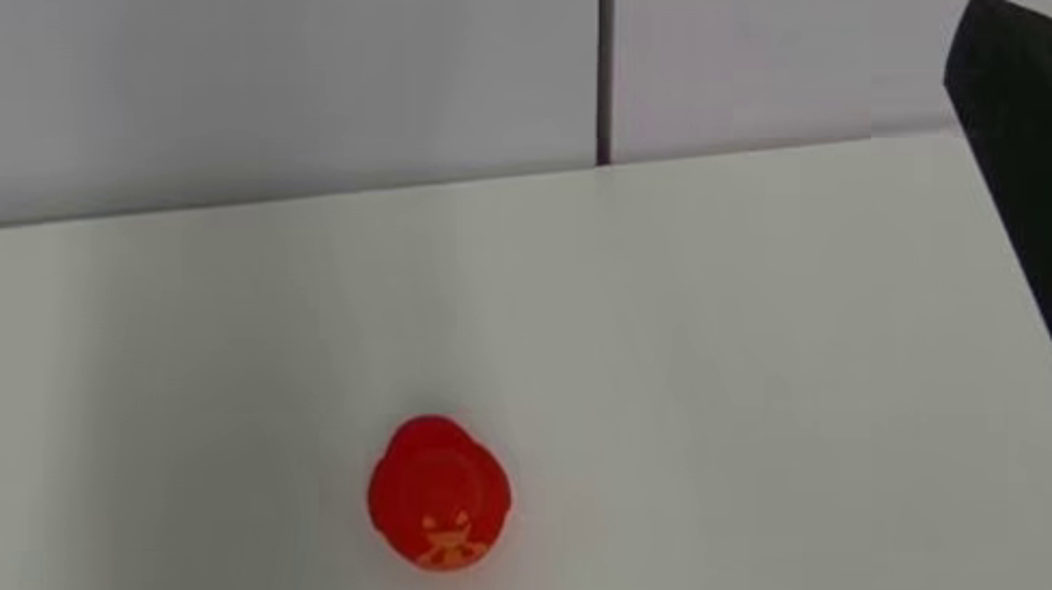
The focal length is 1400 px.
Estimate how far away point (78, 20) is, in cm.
51.8
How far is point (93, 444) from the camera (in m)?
0.52
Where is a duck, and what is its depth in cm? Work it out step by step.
Pixel: (440, 492)
Edge pixels: (387, 447), (490, 550)
Apparent size = √((490 − 387)² + (550 − 447)²) = 146 px
Actual size ≈ 4.7 cm
Distance from the camera = focal length × actual size ÷ apparent size = 1400 × 4.7 ÷ 146 = 45.1 cm
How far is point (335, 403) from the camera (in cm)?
51.6
